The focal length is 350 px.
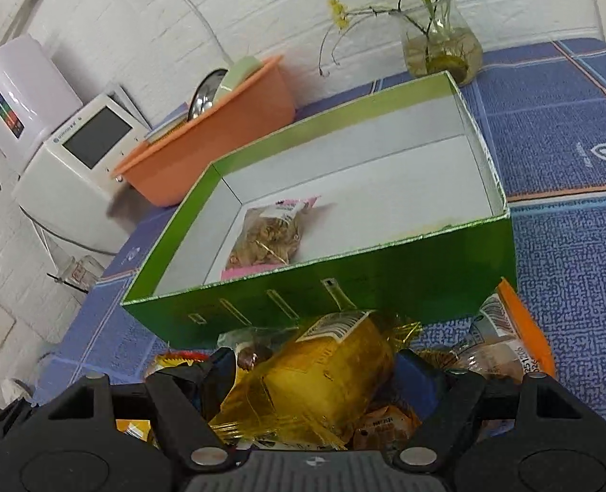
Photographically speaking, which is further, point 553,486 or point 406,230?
point 406,230

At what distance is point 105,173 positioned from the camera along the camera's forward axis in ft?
2.229

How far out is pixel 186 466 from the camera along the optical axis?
0.051 metres

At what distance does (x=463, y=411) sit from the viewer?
68 mm

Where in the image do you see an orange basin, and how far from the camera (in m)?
(220, 124), 0.443 m

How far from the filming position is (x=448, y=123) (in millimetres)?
309

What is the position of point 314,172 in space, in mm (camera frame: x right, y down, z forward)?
(12, -80, 383)

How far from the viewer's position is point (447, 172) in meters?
0.287

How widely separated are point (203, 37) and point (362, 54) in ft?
1.034

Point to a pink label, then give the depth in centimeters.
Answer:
(272, 238), 29.8 centimeters

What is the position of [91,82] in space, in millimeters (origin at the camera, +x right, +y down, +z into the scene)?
(-557, -437, 742)

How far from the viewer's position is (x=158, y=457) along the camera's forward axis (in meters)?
0.051

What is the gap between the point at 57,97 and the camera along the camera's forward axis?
64.0 centimetres

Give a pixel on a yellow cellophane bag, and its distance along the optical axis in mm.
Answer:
[320,386], 118 mm

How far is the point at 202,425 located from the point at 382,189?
0.920 feet

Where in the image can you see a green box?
(411,290)

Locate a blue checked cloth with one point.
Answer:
(601, 252)

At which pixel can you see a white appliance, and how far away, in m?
(72, 157), 0.635 m

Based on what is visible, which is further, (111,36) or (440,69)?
(111,36)

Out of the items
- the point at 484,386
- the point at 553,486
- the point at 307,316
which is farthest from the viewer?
the point at 307,316

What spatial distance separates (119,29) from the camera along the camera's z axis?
61.4 centimetres

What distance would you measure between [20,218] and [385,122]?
114.5cm

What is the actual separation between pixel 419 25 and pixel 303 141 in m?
0.242
